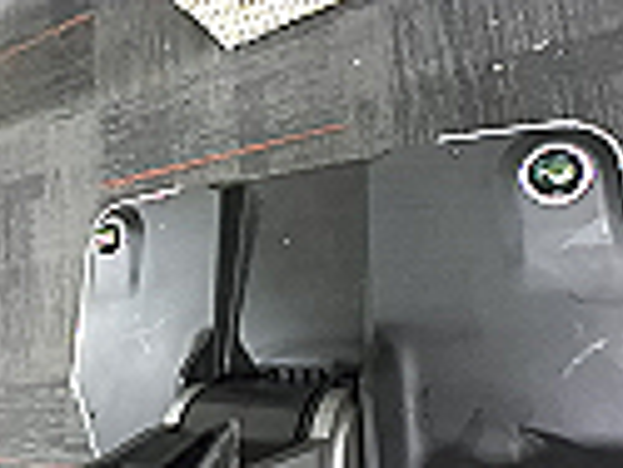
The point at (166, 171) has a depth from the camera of 928 mm.
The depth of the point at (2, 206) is 1146 mm.
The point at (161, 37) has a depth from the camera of 970 mm.
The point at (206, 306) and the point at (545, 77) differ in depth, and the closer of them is the point at (206, 306).
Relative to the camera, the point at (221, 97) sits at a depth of 889 mm.
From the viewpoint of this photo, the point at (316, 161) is 788 mm away.
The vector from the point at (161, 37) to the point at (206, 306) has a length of 728 mm.
